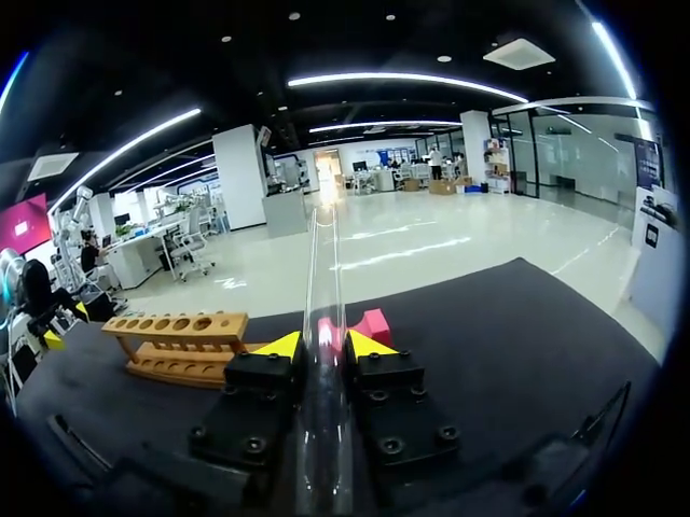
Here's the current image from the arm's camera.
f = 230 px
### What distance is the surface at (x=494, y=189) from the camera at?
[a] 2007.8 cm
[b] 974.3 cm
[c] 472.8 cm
[c]

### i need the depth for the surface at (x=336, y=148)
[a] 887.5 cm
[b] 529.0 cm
[b]

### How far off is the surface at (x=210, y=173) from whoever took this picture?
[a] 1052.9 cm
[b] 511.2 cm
[b]

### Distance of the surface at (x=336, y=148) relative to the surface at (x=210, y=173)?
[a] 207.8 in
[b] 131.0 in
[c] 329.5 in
[b]

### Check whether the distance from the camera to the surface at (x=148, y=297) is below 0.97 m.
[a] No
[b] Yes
[a]

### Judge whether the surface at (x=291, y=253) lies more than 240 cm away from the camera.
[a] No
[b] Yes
[b]

